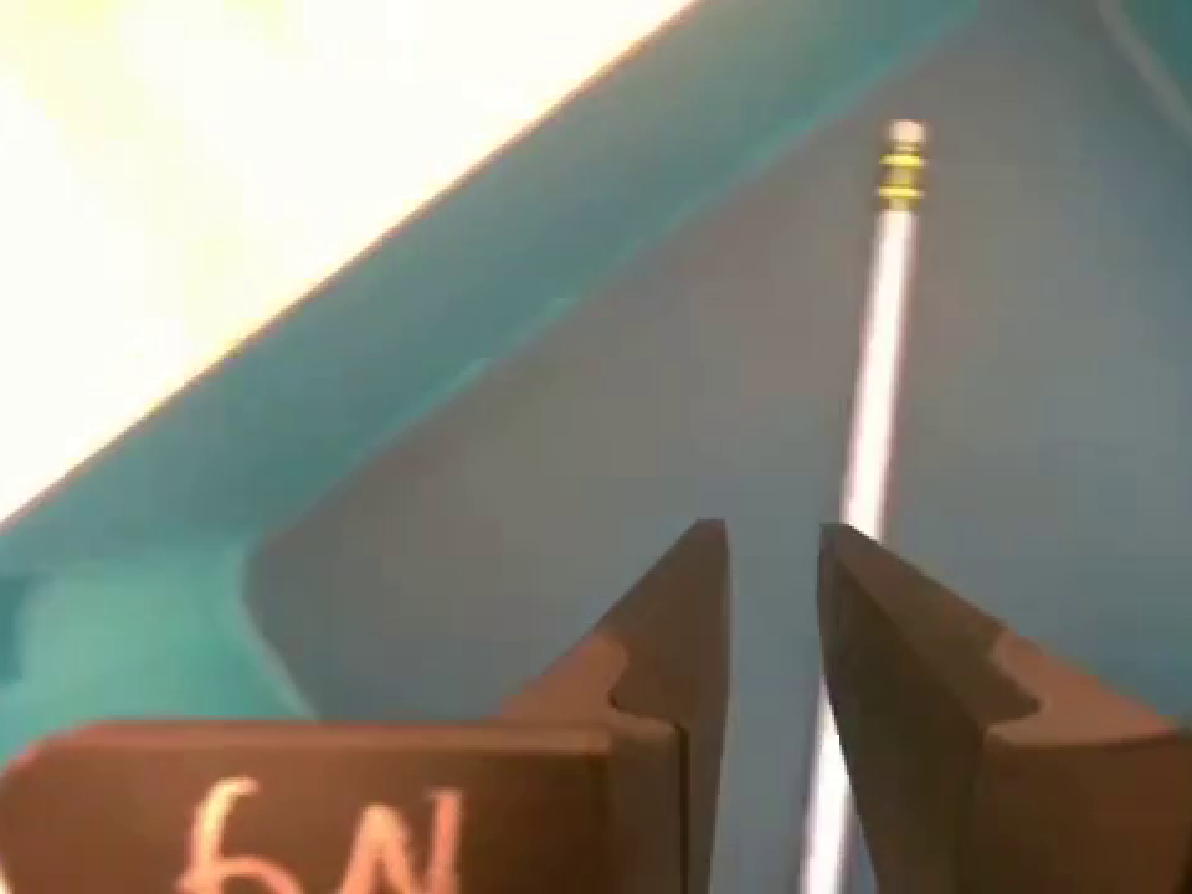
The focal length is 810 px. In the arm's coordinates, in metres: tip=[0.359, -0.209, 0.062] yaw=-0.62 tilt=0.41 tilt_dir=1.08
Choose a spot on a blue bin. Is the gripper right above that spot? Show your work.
Blue bin: at (361, 530)
Where the gripper would land: (766, 541)
Offset right in the picture: about -0.092 m
Offset up in the picture: about 0.002 m
Picture right, in the arm's axes = (cos(yaw), sin(yaw)) = (cos(-0.62), sin(-0.62)) = (0.814, -0.581)
Picture up, in the arm's axes = (-sin(yaw), cos(yaw)) = (0.581, 0.814)
Move = offset right * picture right + offset up * picture up = -0.092 * (0.814, -0.581) + 0.002 * (0.581, 0.814) = (-0.074, 0.055) m
New position = tip + move = (0.359, -0.209) + (-0.074, 0.055) = (0.285, -0.154) m
Length of the move = sqrt((-0.074)^2 + 0.055^2) = 0.092 m
Lined up (within 0.02 m)? 0.092 >= 0.02, so no
